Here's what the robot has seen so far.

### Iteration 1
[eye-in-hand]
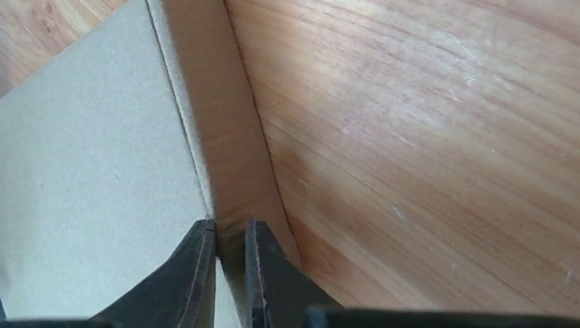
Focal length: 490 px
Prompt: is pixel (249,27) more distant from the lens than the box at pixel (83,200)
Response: nope


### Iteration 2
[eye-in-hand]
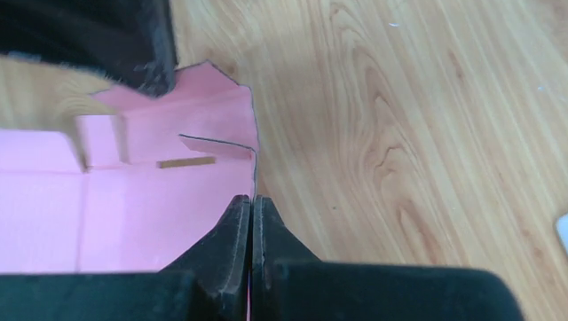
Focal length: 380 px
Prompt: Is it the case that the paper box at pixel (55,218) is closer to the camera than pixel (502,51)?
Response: yep

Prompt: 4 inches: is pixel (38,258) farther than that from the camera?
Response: yep


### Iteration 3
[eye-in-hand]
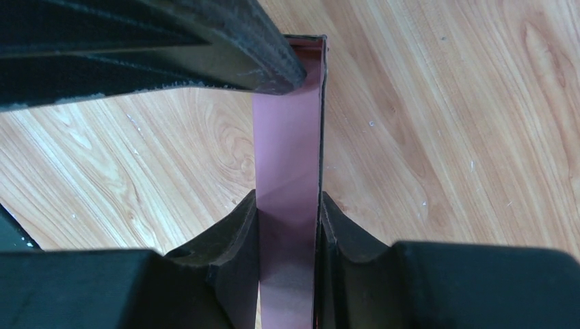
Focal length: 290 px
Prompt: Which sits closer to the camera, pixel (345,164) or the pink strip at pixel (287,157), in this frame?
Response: the pink strip at pixel (287,157)

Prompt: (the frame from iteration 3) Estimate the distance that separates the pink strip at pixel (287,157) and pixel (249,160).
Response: 4 inches

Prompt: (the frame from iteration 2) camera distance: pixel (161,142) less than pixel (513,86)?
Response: yep

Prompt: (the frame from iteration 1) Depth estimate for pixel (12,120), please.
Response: 8 inches

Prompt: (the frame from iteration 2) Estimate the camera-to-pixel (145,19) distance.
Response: 4 inches

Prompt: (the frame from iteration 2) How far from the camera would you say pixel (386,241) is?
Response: 11 inches

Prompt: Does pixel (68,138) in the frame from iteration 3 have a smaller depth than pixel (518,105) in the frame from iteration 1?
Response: nope

